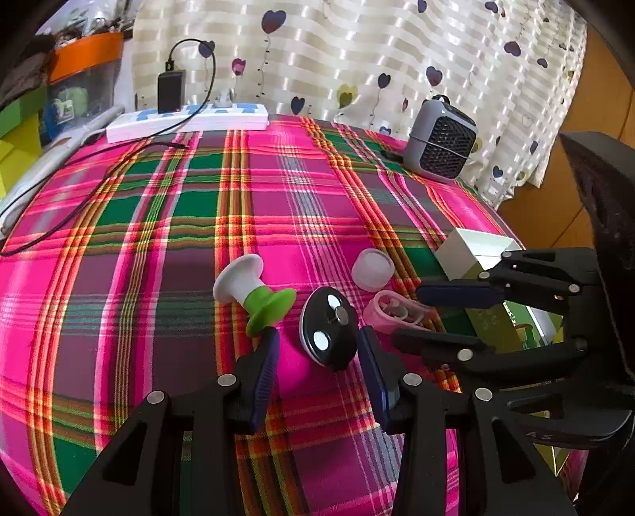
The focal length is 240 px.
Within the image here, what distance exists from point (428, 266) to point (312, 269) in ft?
0.363

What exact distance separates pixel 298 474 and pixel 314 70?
0.652 meters

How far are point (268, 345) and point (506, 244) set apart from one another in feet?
1.008

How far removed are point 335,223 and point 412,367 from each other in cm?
13.1

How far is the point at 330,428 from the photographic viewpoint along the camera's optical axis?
10.4cm

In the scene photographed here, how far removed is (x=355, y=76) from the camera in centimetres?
45.9

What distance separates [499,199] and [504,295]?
100.8 cm

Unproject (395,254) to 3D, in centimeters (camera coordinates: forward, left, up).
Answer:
(20.3, -6.7, 1.4)

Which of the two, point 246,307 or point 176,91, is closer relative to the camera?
point 246,307

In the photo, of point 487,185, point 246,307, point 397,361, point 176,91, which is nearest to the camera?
point 397,361

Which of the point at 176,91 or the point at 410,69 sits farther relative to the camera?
the point at 410,69

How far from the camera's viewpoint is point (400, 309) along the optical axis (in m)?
0.149

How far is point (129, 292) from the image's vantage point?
119 millimetres

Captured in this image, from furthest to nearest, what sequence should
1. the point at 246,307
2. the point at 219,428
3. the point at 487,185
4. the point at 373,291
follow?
the point at 487,185
the point at 373,291
the point at 246,307
the point at 219,428

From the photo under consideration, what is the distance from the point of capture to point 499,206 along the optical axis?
855 mm

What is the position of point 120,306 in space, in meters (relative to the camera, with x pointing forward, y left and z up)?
(0.111, 0.118, -0.022)

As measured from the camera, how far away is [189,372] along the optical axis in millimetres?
104

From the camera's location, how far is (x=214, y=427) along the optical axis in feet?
0.179

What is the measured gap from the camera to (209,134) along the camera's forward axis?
273 mm

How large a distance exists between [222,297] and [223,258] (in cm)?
4.6

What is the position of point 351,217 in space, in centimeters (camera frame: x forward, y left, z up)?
(22.0, -3.2, 4.8)

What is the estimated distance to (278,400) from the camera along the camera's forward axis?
4.26 inches

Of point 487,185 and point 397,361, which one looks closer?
point 397,361
